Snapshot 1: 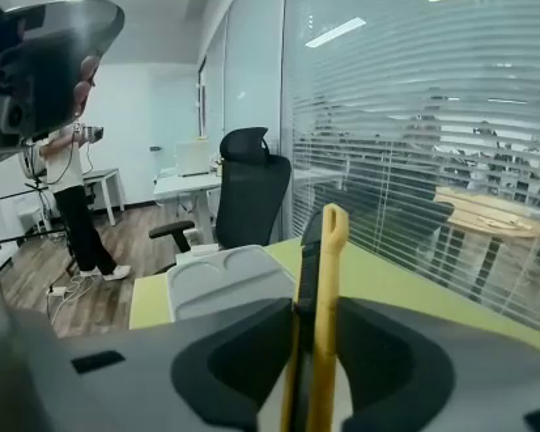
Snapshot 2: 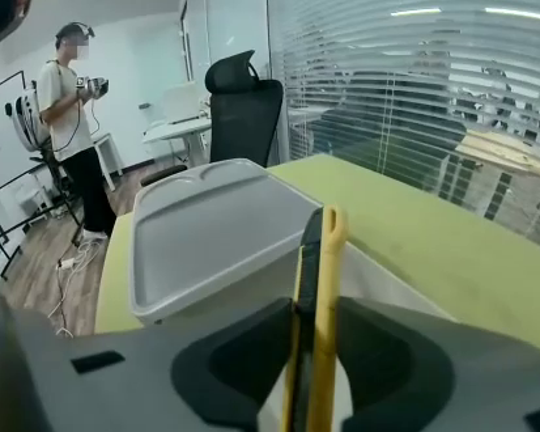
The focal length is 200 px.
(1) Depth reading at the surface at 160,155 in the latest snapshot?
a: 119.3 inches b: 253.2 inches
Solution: a
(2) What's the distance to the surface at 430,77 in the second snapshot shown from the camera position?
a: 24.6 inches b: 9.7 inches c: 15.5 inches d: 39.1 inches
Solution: b
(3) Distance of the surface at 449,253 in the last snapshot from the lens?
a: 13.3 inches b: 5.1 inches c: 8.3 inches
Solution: c
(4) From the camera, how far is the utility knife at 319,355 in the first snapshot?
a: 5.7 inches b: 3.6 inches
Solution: b
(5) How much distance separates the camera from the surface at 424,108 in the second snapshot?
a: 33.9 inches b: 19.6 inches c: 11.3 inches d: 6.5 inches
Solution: c
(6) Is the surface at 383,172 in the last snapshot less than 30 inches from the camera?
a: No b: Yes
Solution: b
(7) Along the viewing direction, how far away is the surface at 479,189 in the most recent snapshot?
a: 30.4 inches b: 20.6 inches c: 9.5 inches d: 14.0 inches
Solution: c
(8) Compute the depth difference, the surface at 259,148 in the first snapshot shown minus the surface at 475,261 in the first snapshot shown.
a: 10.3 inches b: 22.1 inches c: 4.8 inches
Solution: b
